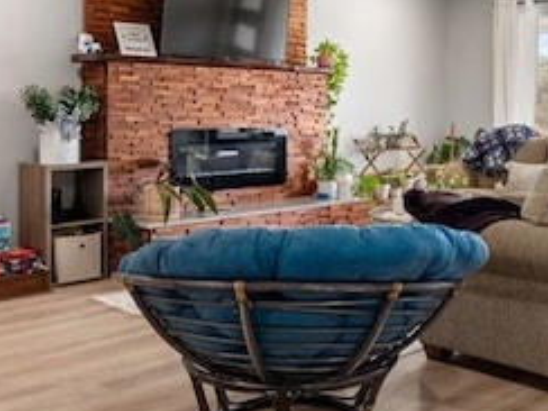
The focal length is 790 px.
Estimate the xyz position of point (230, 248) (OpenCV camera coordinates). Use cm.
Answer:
(-11, 11, 222)

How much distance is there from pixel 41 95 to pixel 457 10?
180 inches

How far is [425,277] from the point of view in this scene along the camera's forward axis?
7.31ft

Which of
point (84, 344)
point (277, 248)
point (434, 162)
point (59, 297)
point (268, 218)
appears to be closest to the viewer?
point (277, 248)

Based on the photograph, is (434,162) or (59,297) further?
(434,162)

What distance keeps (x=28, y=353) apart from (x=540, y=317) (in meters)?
2.24

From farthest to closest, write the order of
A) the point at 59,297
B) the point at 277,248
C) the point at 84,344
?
the point at 59,297 → the point at 84,344 → the point at 277,248

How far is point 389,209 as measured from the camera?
664cm

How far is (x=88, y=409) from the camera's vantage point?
3.04 m

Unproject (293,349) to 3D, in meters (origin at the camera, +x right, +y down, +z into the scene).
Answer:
(0.06, 0.40, 2.31)

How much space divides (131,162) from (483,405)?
3.37 m

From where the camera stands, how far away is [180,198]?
5632 millimetres

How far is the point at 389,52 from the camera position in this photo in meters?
7.55

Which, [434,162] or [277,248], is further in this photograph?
[434,162]

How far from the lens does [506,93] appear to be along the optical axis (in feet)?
24.2

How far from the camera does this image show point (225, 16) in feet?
19.6

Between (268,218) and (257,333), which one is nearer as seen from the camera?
(257,333)

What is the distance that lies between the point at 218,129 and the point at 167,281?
12.9 feet

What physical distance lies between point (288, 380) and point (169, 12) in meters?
3.85

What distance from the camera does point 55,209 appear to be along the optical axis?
210 inches

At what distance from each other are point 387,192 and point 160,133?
231 centimetres

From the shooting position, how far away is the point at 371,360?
2439 millimetres

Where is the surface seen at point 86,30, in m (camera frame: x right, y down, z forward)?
(-1.23, -1.19, 5.50)
